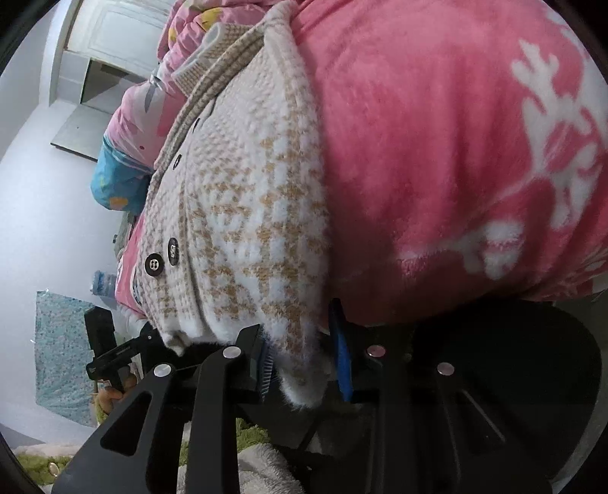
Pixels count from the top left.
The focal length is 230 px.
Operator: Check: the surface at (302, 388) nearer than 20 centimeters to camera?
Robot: Yep.
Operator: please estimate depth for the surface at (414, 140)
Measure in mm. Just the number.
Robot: 82
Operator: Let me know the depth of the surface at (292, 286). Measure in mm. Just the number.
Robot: 101
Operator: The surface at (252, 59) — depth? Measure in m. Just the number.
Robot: 0.233
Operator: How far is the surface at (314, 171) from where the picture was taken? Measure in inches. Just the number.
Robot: 4.2
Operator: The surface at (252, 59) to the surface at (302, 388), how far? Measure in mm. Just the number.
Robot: 360
